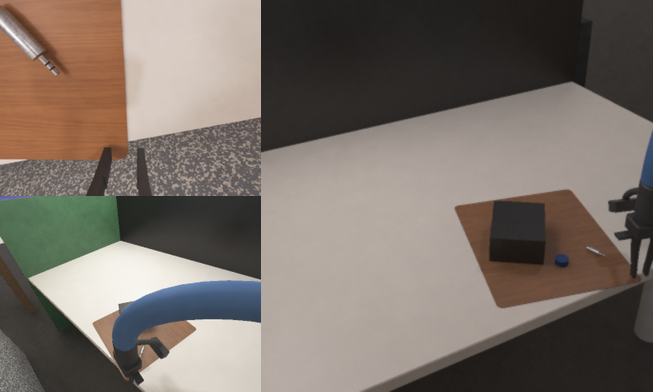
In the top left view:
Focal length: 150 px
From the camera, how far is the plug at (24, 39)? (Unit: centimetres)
7.6
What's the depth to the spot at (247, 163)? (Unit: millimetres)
377
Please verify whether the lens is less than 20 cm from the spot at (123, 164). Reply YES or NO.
NO
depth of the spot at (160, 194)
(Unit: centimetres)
36.9
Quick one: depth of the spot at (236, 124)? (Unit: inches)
19.4
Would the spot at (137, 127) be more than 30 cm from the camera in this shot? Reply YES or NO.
NO
